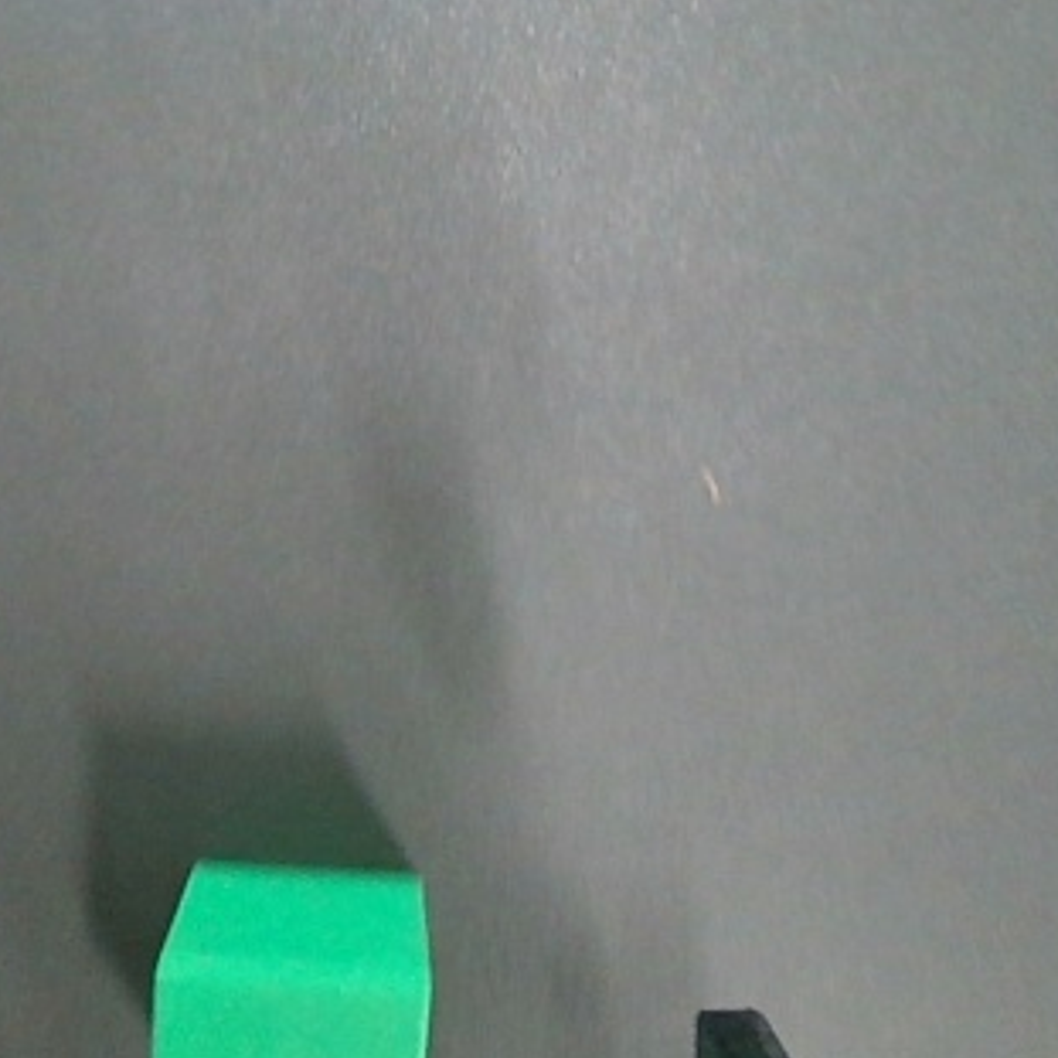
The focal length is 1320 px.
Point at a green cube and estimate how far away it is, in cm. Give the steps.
Location: (294, 981)
Endpoints: (155, 1040), (423, 1056)
Size in the image = sqrt((423 - 155)^2 + (1056 - 1040)^2) = 268 px
Physical size ≈ 3.4 cm
Distance from the camera = focal length * physical size / size in the image = 1320 * 3.4 / 268 = 16.7 cm
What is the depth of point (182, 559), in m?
0.188
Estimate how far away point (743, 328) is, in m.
0.184
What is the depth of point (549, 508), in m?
0.188
